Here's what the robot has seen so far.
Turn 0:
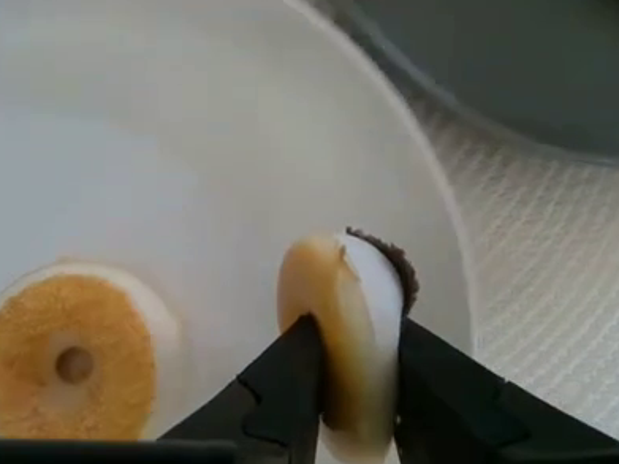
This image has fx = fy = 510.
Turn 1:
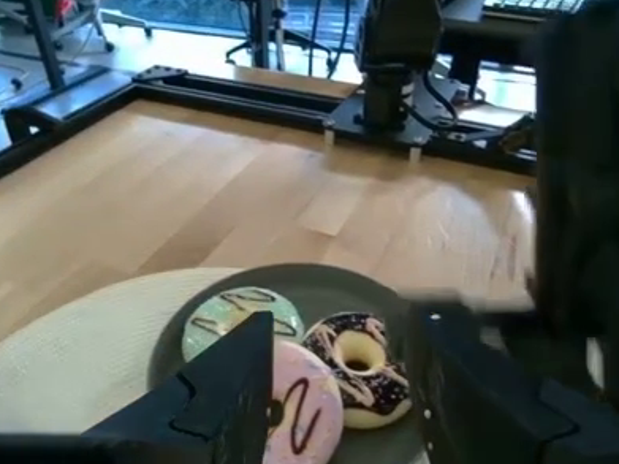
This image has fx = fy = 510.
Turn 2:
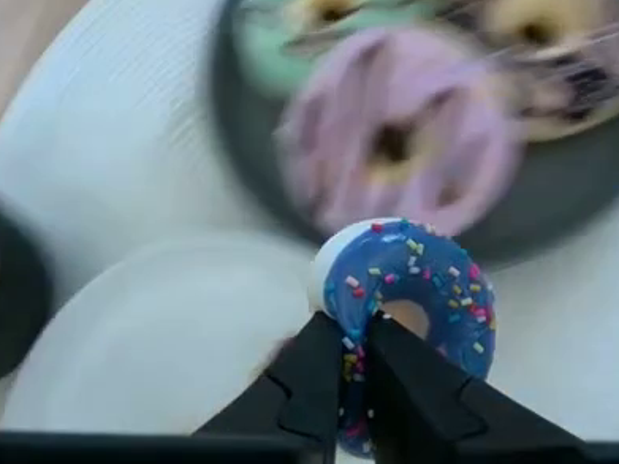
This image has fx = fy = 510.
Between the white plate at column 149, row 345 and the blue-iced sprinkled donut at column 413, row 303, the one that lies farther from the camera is the white plate.
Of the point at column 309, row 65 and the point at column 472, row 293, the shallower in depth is the point at column 472, row 293.
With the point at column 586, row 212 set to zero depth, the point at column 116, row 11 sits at 8.5 centimetres.
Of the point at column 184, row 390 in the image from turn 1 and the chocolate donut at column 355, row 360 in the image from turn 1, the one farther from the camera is the chocolate donut at column 355, row 360 in the image from turn 1.
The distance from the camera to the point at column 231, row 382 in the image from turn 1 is 7.0 centimetres.
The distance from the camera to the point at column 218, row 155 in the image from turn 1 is 64.0 centimetres.
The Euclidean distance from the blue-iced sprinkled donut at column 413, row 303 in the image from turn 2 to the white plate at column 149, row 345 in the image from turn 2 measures 14.9 centimetres.
